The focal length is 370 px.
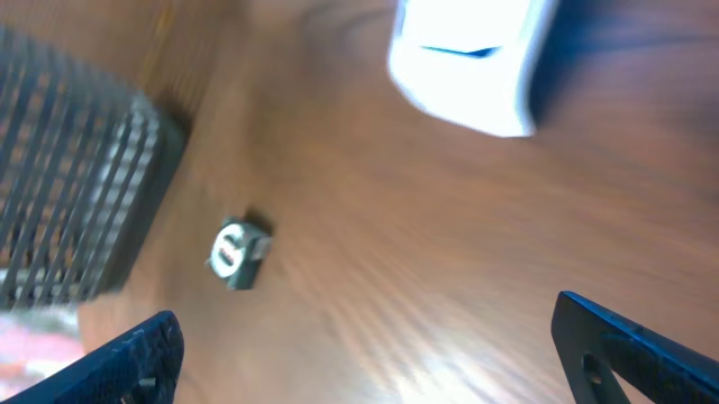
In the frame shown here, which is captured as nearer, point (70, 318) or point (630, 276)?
point (630, 276)

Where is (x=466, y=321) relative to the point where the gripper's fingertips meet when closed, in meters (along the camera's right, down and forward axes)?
(0.073, 0.046, 0.146)

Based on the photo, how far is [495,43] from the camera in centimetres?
19.2

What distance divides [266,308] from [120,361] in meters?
0.323

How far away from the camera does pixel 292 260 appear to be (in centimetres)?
36.6

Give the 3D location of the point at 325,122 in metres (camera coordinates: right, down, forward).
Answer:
(-0.032, -0.080, 0.375)

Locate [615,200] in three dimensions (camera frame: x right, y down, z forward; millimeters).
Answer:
(144, 0, 201)

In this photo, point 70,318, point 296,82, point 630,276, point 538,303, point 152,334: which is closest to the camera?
point 152,334

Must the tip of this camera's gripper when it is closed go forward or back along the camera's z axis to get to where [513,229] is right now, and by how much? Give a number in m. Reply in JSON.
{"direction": "forward", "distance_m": 0.138}

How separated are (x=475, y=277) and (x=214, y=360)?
1.091 feet

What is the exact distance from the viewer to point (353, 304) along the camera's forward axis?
1.002 feet

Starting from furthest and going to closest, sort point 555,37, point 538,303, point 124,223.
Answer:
point 124,223, point 555,37, point 538,303

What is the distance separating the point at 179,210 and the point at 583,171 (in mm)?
536

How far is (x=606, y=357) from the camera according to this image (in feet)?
0.238

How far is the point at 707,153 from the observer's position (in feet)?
0.590

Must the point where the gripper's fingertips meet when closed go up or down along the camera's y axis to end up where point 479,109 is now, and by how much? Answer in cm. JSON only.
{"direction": "up", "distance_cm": 9.1}

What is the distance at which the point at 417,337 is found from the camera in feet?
0.860

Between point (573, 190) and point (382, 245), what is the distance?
142 mm

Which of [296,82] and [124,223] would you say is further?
[124,223]

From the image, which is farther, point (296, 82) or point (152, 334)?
point (296, 82)

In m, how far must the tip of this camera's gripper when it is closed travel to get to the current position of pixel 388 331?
0.197

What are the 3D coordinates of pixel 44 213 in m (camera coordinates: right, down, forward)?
(-0.421, 0.018, 0.487)

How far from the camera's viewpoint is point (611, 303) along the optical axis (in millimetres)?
193

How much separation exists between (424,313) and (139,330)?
21.4 centimetres

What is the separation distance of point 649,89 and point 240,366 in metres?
0.417

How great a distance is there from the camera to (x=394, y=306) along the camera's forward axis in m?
0.279

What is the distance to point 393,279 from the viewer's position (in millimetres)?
284
